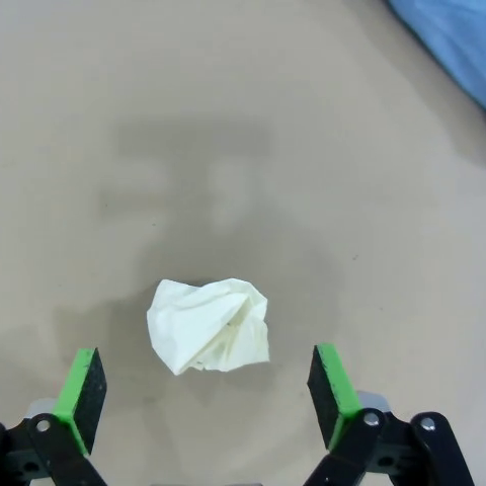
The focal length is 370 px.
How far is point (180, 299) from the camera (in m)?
0.17
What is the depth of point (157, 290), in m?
0.18
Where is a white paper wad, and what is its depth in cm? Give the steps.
Pixel: (209, 326)
Edge pixels: (148, 327), (265, 323)
Apparent size = √((265 − 148)² + (327 − 323)²) = 117 px
True size ≈ 5.6 cm
Distance from the camera = focal length × true size / apparent size = 370 × 5.6 / 117 = 17.7 cm
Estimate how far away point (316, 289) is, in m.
0.19
